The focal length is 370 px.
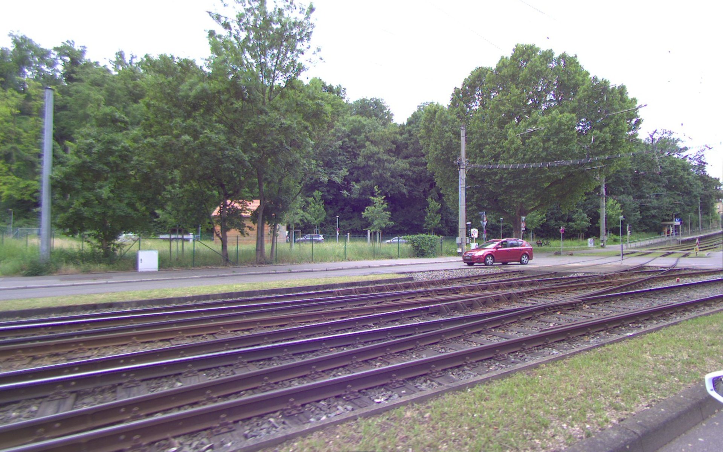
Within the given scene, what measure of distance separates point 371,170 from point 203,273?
41.8m

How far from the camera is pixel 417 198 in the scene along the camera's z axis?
208 feet

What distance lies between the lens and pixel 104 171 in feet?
60.0

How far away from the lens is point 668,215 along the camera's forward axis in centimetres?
6563

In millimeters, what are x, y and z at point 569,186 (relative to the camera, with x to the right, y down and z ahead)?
(23229, -4553, 41873)

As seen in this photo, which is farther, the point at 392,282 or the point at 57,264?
the point at 57,264

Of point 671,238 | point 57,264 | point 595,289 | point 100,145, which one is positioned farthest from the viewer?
point 671,238

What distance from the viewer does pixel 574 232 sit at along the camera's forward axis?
6682 centimetres

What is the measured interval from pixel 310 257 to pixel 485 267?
11.0 meters

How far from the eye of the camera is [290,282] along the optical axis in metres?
10.7

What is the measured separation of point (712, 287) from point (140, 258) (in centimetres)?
2206

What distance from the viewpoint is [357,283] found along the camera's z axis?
11.9 meters

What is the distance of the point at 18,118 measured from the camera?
57.4 m

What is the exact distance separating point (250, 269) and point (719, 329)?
53.4 ft

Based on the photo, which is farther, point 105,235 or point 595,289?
point 105,235

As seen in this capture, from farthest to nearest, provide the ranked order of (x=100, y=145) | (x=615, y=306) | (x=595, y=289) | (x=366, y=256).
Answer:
(x=366, y=256) → (x=100, y=145) → (x=595, y=289) → (x=615, y=306)

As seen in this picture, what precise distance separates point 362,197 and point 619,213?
40.3 m

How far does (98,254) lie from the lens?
1769 cm

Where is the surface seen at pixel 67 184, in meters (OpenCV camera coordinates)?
(-13.68, -1.95, 17.06)

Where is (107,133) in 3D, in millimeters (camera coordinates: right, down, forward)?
(-11804, -4193, 17041)

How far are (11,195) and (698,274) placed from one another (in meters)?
76.1

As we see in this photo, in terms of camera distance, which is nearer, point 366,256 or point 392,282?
point 392,282

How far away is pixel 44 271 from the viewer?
50.9 feet
